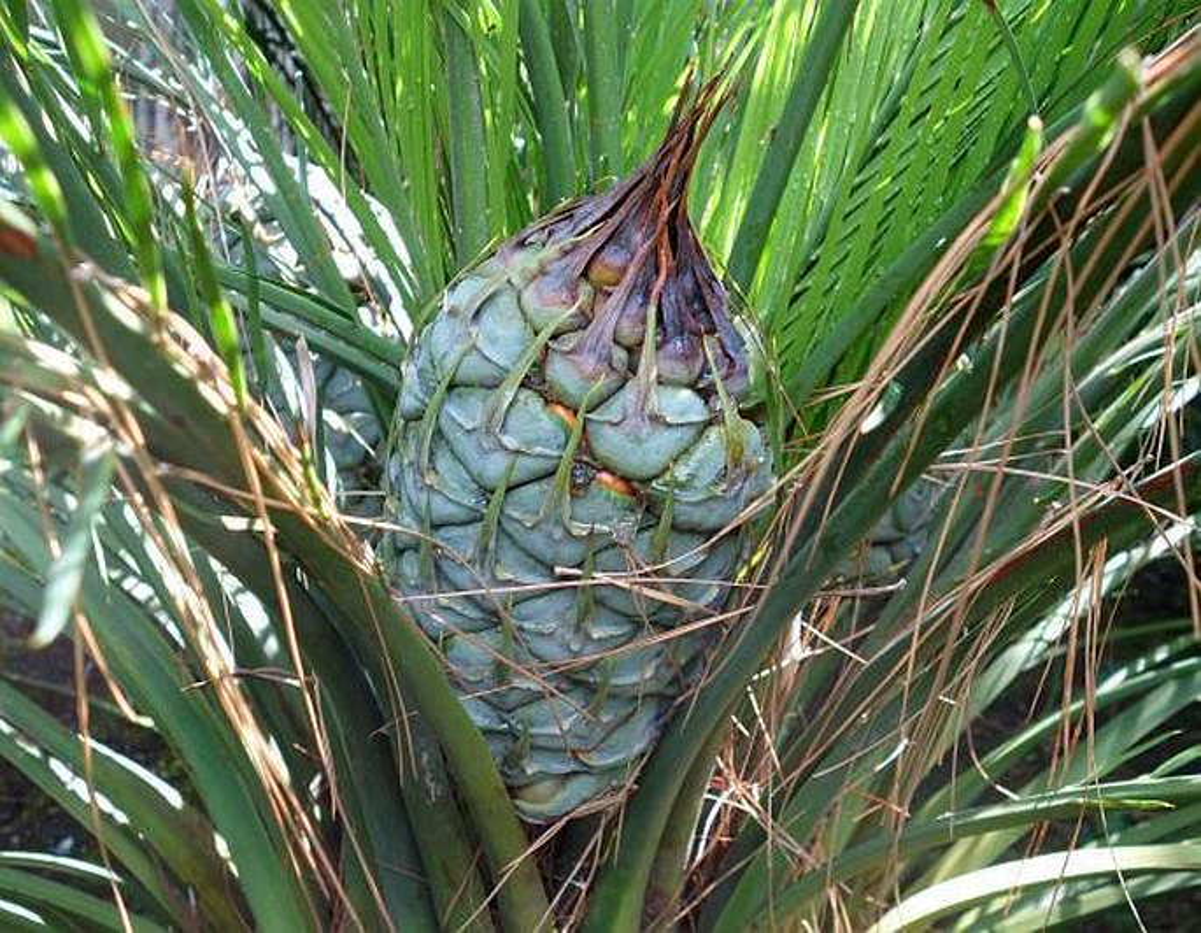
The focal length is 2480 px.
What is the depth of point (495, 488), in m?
1.461
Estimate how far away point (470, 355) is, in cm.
145.6
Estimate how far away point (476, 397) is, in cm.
146.1
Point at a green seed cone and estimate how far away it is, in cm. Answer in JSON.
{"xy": [577, 477], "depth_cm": 144.9}
